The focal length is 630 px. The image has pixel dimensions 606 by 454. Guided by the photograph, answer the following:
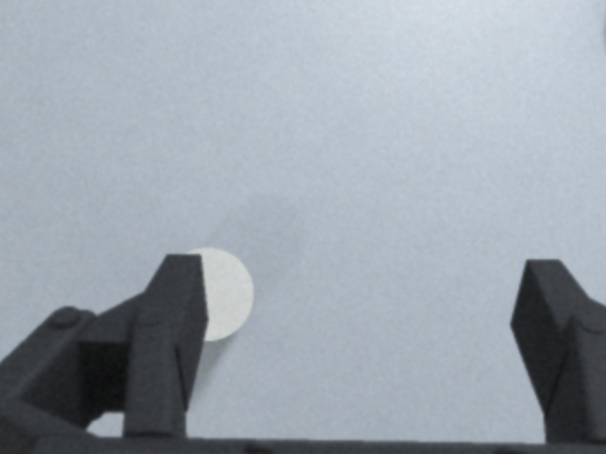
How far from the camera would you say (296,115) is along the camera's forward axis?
0.363 m

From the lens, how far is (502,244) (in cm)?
36.7

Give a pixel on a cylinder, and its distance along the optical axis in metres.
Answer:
[225, 293], 0.308 metres

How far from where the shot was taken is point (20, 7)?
1.162ft

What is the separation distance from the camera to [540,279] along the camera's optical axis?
0.411 feet

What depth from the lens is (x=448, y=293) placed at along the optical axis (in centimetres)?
36.0

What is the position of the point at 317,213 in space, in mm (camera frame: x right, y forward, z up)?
(9, 358, 8)

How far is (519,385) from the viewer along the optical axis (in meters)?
0.358

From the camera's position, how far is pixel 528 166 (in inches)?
14.70

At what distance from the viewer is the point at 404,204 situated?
1.192 feet

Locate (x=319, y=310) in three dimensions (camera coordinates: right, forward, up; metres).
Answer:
(0.010, 0.352, -0.047)
